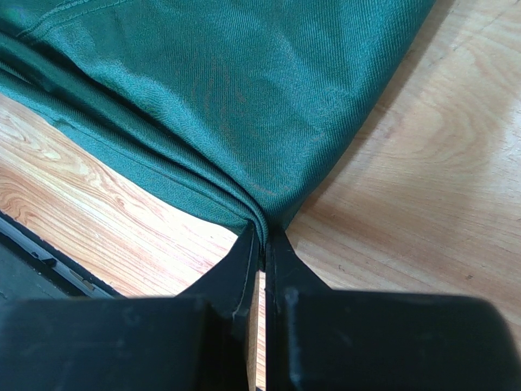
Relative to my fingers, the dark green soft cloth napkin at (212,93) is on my left.
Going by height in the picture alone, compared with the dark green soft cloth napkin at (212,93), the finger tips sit lower.
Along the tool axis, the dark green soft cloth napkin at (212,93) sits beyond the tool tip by 1.5 in.
